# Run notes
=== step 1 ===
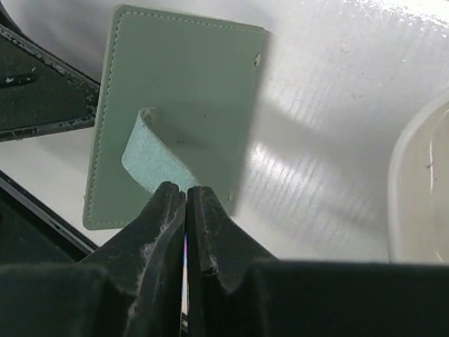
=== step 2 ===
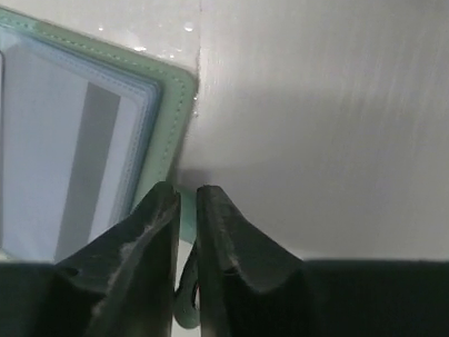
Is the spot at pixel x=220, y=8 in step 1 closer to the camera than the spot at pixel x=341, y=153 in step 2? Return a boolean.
False
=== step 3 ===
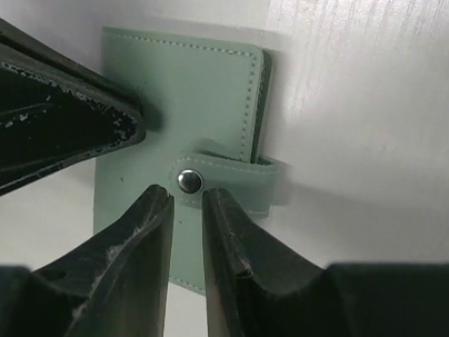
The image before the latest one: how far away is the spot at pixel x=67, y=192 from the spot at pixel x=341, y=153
99 mm.
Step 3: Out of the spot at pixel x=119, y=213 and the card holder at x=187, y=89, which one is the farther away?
The spot at pixel x=119, y=213.
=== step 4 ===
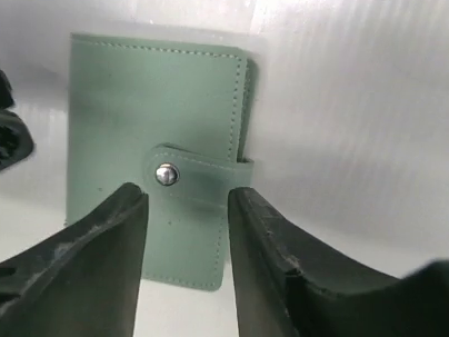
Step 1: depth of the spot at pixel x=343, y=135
212 mm.
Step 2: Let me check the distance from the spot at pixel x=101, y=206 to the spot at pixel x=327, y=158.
82 mm.
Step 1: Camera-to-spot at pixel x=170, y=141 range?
201 mm.
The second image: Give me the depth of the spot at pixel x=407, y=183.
146 mm.
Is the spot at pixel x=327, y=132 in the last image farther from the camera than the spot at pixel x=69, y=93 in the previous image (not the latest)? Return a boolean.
True
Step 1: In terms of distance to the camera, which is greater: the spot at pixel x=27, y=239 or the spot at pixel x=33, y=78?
The spot at pixel x=27, y=239.
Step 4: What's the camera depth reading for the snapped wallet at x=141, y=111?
179 mm.
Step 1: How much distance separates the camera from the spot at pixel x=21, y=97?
175 mm.
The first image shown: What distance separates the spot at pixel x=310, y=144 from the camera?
219 mm.
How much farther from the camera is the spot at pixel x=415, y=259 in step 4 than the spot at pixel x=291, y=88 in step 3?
31 mm.
